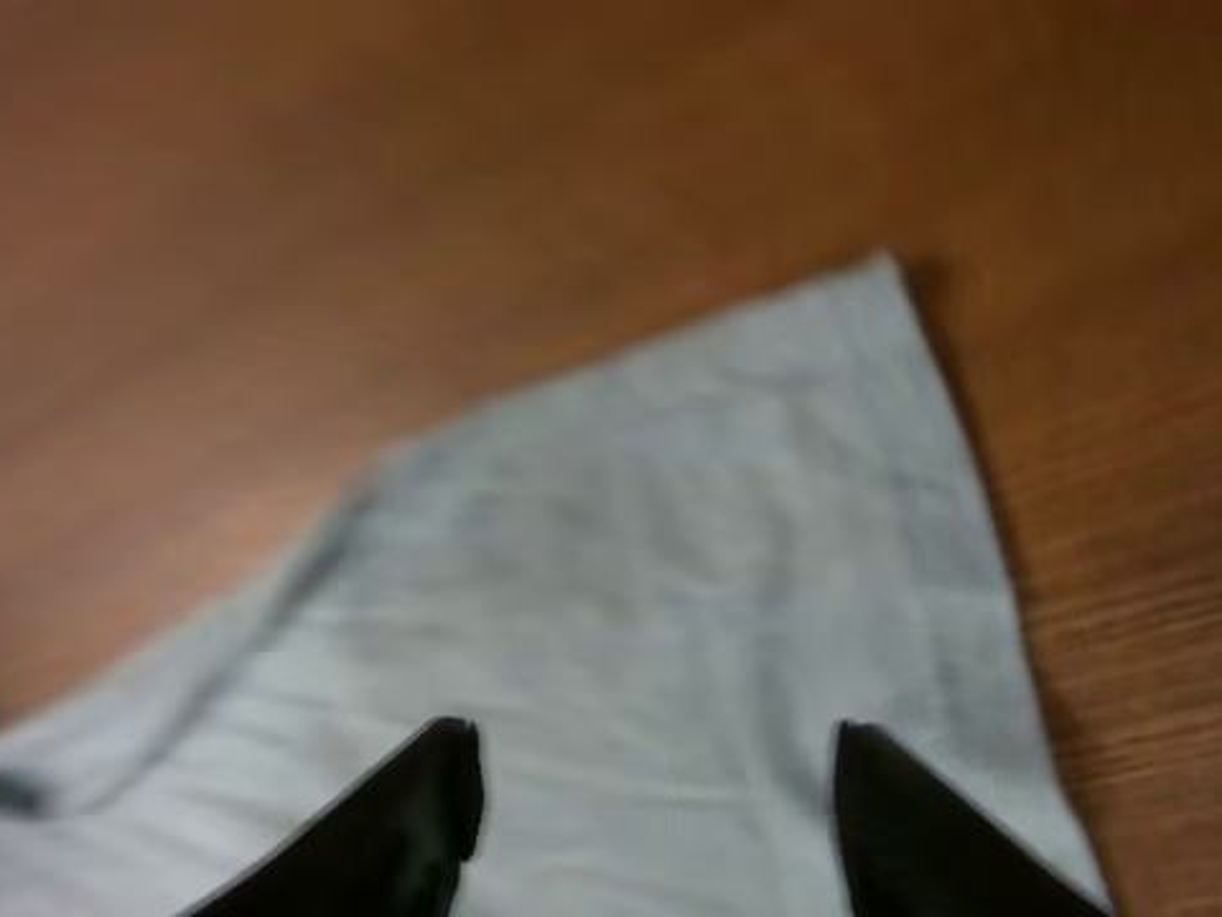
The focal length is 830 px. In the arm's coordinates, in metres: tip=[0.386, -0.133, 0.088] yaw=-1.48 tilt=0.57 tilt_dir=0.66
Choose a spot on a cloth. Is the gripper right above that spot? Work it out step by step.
Cloth: at (660, 571)
Going straight down, the gripper lands at: (800, 628)
Error right in the picture ≈ -0.034 m
Error up in the picture ≈ 0.011 m
Picture right, in the arm's axes = (cos(yaw), sin(yaw)) = (cos(-1.48), sin(-1.48)) = (0.091, -0.996)
Picture up, in the arm's axes = (-sin(yaw), cos(yaw)) = (0.996, 0.091)
Move = error right · picture right + error up · picture up = -0.034 · (0.091, -0.996) + 0.011 · (0.996, 0.091) = (0.008, 0.035) m
Target = tip + move = (0.386, -0.133) + (0.008, 0.035) = (0.394, -0.098) m
Length of the move = √(0.008² + 0.035²) = 0.036 m
Lined up (within 0.02 m)? 0.036 ≥ 0.02, so no
